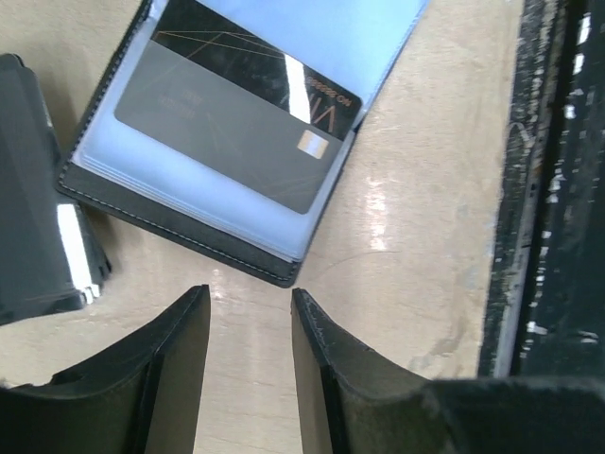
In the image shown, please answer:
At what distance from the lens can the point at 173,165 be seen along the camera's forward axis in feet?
0.513

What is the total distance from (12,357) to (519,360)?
0.873 feet

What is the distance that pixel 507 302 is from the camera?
22.2cm

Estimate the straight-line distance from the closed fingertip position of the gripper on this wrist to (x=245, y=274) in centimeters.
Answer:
5.0

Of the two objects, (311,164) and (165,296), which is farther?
(165,296)

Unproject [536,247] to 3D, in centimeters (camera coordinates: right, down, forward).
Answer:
(11.8, 1.0, 21.3)

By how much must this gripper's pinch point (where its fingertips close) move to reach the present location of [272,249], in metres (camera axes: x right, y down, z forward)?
(0.007, -0.016, 0.019)

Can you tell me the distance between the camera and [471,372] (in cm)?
23.0

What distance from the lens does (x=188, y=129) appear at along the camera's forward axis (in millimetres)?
157

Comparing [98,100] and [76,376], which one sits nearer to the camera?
[76,376]

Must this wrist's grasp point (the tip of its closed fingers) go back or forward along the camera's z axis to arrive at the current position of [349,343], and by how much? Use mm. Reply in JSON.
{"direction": "back", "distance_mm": 54}

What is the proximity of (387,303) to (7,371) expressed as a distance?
0.195m

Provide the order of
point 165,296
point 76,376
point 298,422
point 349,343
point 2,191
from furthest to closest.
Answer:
1. point 298,422
2. point 165,296
3. point 2,191
4. point 349,343
5. point 76,376

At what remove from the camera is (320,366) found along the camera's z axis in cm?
8.0

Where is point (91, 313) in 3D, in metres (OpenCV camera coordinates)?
(-0.103, 0.042, 0.189)

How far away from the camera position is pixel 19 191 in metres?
0.147

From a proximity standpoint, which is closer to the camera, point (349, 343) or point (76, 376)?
point (76, 376)

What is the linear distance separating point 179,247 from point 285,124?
0.076 m

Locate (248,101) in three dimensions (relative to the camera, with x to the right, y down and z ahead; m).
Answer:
(-0.022, -0.050, 0.162)

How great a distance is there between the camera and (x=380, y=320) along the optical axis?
0.213m

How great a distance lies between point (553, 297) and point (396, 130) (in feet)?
0.404

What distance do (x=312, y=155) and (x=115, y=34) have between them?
0.311 ft

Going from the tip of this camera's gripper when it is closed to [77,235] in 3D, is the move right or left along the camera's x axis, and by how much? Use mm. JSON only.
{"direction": "left", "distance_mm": 70}

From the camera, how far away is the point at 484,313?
22.1cm

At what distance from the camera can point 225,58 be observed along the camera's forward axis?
158 mm

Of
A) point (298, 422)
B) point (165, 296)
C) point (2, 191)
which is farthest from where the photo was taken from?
point (298, 422)

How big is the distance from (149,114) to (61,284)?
0.078m
